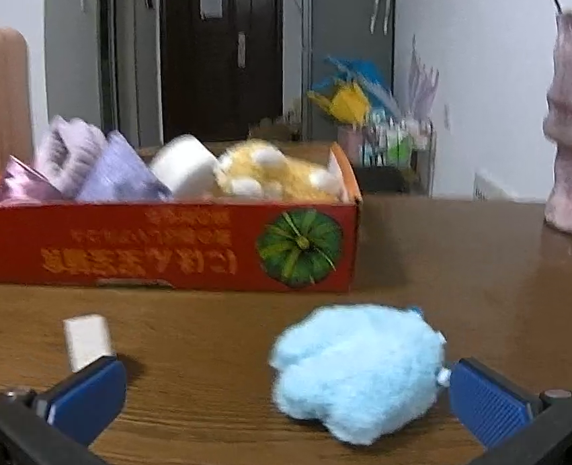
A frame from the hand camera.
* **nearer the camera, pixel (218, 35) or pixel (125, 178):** pixel (125, 178)
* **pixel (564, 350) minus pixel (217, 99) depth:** -14ft
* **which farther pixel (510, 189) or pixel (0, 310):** pixel (510, 189)
